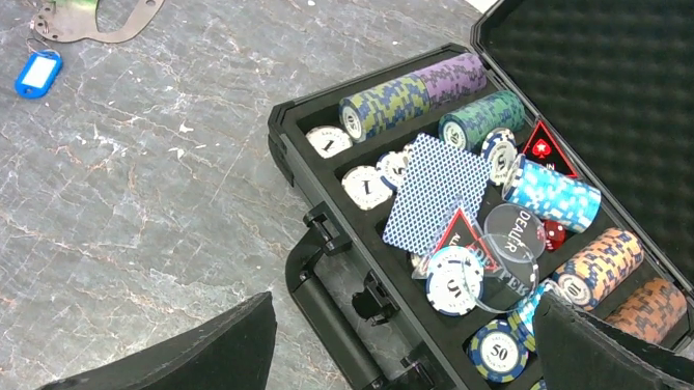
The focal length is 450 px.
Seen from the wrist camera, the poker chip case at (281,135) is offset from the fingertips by 9.3 centimetres to the left.
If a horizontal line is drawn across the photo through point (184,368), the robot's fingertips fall above it.
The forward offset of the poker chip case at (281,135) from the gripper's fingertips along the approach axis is 19.4 centimetres.
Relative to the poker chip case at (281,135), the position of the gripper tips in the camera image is lower.
